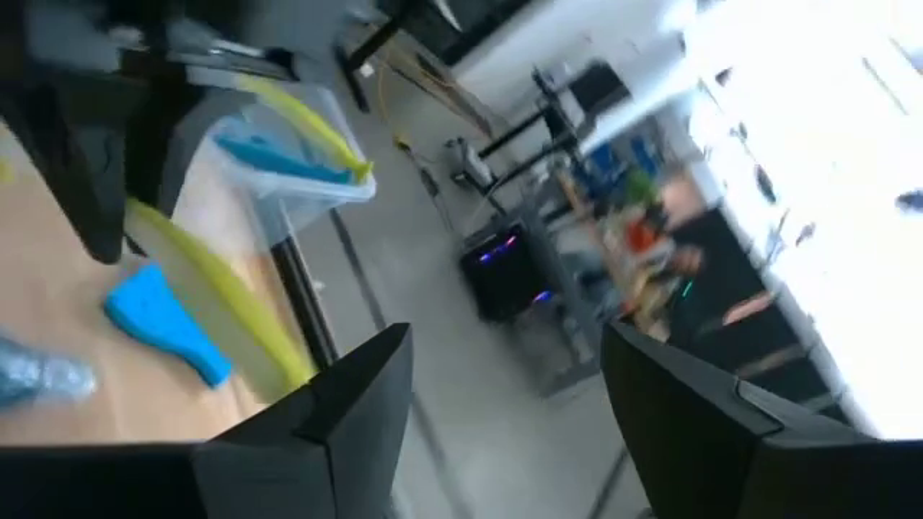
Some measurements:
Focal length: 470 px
the blue sponge depth along approach from the fingertips: 0.214 meters
the blue sponge side relative to gripper (left/right): left
